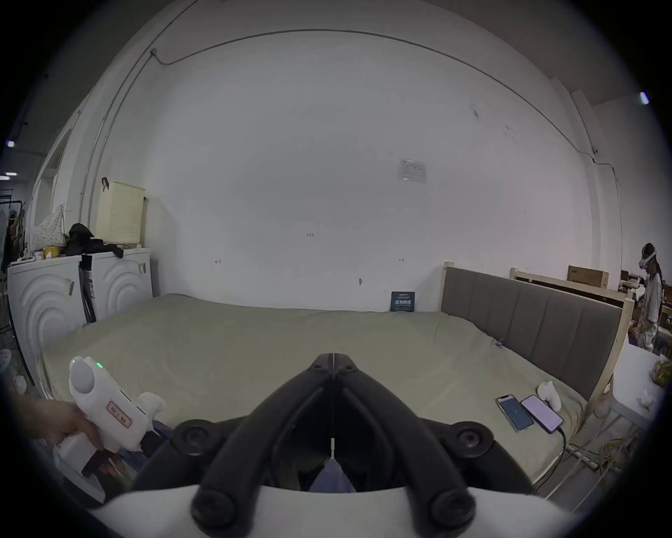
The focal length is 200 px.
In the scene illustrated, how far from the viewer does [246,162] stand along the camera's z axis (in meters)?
1.156

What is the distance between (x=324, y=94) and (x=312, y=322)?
1.590m

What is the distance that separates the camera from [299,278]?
1.253m

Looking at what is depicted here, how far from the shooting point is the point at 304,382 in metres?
0.078

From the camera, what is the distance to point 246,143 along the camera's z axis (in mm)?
1137

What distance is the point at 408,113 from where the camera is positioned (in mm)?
1161

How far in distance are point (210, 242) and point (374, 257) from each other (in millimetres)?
1130

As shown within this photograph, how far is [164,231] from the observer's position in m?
1.168

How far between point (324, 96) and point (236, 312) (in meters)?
1.609

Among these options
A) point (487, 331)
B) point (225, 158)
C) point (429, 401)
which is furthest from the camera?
point (225, 158)

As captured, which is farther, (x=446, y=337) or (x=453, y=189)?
(x=453, y=189)

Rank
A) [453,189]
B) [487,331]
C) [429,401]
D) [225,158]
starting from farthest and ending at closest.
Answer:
[453,189], [225,158], [487,331], [429,401]

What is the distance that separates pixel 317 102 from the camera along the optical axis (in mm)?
1124

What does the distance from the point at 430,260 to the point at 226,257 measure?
1402 millimetres

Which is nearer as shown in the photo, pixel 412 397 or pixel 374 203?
pixel 412 397

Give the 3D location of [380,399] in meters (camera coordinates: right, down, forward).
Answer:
(0.017, 0.050, 0.065)

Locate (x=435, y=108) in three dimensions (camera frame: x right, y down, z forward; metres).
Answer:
(0.825, -1.332, 1.157)

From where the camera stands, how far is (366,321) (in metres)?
1.032

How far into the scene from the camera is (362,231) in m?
1.246

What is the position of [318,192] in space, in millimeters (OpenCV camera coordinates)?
(-111, -493, 1207)

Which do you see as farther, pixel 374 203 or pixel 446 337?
pixel 374 203

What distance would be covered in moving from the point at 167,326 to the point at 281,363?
0.595 meters

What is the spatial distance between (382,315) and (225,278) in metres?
1.054
